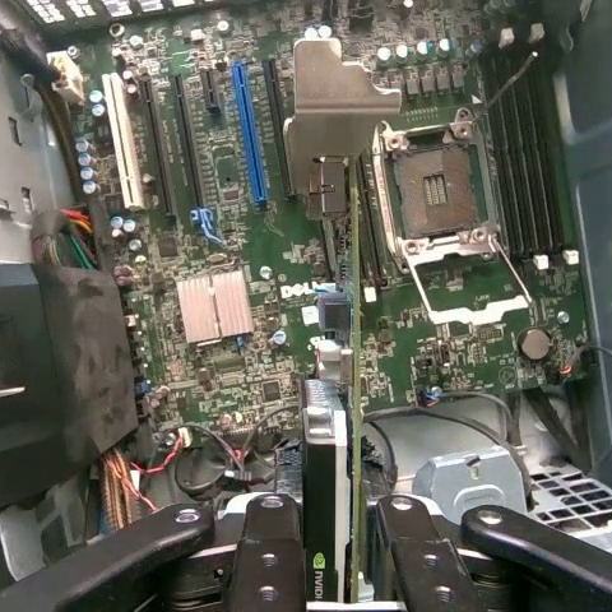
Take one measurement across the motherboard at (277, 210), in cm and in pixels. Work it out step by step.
True size ≈ 31.1 cm
Opposite edges: (97, 237), (562, 168)
Size in pixels = sqrt((562 - 97)^2 + (237 - 168)^2) = 470 px
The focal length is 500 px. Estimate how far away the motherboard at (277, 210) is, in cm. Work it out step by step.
Distance from the camera = focal length * true size / size in pixels = 500 * 31.1 / 470 = 33.1 cm
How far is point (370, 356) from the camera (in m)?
0.341
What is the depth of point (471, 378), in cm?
34.3
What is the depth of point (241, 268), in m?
0.336
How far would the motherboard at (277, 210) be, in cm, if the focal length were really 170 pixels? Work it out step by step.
Distance from the camera = focal length * true size / size in pixels = 170 * 31.1 / 470 = 11.2 cm
